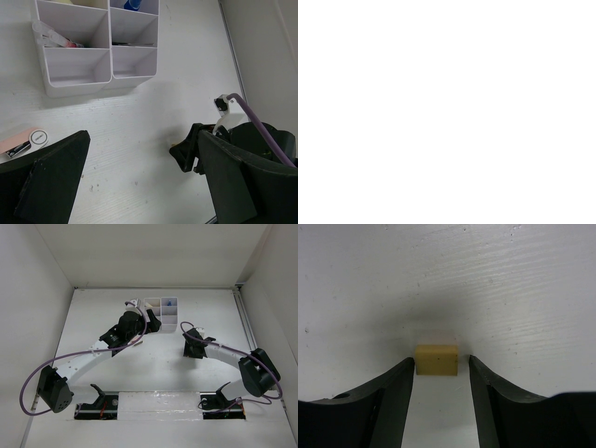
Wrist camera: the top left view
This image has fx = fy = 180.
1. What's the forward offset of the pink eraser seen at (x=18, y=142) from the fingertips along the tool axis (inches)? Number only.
2.0
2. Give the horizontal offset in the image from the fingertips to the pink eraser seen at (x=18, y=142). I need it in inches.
left by 7.2
